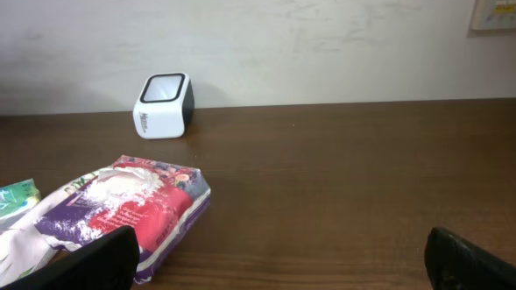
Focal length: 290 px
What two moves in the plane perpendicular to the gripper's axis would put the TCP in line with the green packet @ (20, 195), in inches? 11.8 in to the left, then 4.9 in down
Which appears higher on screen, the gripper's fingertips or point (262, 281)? the gripper's fingertips
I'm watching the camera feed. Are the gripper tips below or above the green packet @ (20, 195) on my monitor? below
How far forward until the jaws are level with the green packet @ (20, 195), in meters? about 0.195 m
